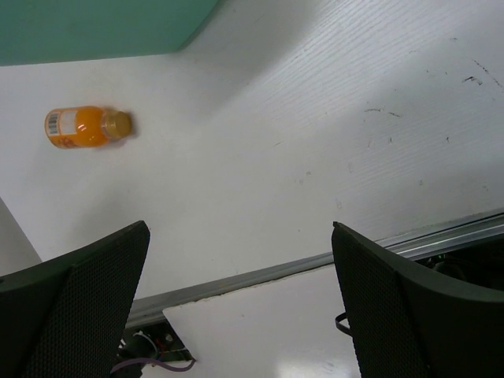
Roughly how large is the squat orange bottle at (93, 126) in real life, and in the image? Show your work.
Physical size ≈ 12.8 cm
Endpoints: (45, 129), (130, 124)
Apparent size = √((130 - 45)² + (129 - 124)²) = 85 px
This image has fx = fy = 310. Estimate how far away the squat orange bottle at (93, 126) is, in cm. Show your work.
Distance = focal length × physical size / apparent size = 310 × 12.8 / 85 = 46.7 cm
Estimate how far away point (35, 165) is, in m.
0.65
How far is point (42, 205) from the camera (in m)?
0.70
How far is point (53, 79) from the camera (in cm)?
52.4
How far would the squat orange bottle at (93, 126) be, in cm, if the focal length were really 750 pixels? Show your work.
Distance = focal length × physical size / apparent size = 750 × 12.8 / 85 = 112.9 cm
